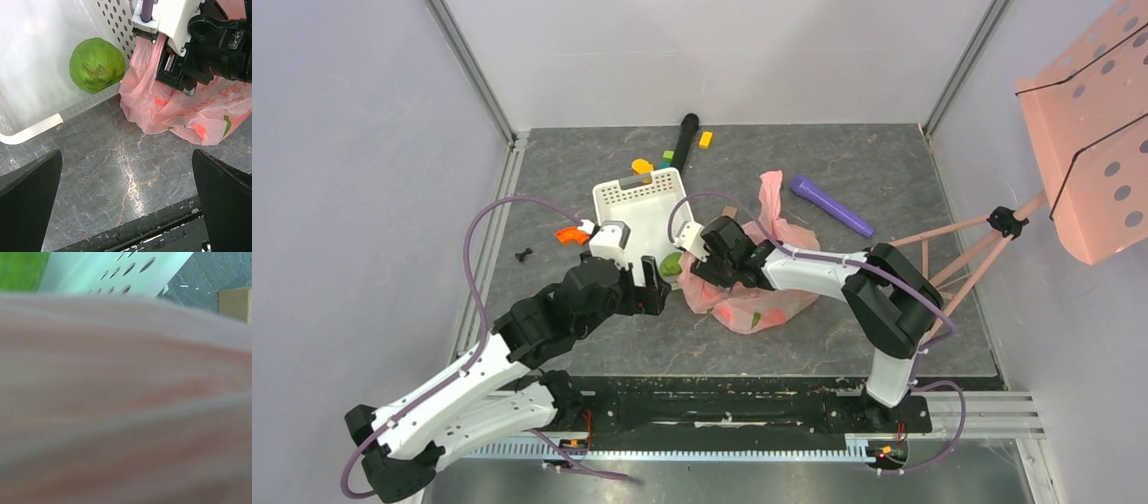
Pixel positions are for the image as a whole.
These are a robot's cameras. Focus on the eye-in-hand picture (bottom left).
The wooden block at pixel (247, 303) to the spot at (247, 289), how far, in inches? Digits only. -> 0.4
Tell me the distance from the viewpoint to the wooden block at pixel (247, 303). Measure in inches. Digits only. -> 6.9
The spot at (165, 274) is how far from the camera, in inches? Digits only. -> 3.2
how far away is the spot at (247, 289) from the camera in this shot
Measure in inches. Digits only. -> 6.8
What depth would a depth sensor at the camera report for the spot at (183, 277), in inches? Digits only. -> 7.1
Compute the depth of the spot at (234, 305) in camera coordinates. Measure in inches. Digits only. -> 7.3
How far away does the spot at (245, 263) sit from the point where this was shot, in inches? Digits only. -> 7.9
